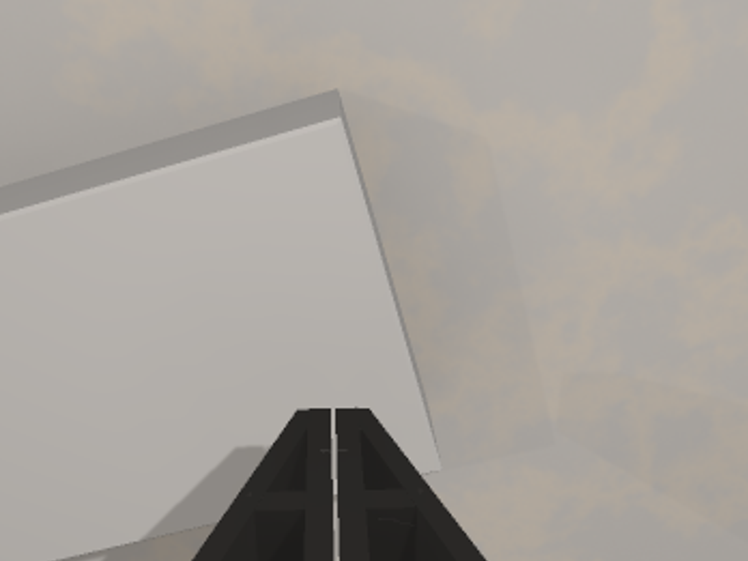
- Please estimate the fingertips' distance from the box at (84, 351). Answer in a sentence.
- From the fingertips, the distance to the box comes to 48 mm.
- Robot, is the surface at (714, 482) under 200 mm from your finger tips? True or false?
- True
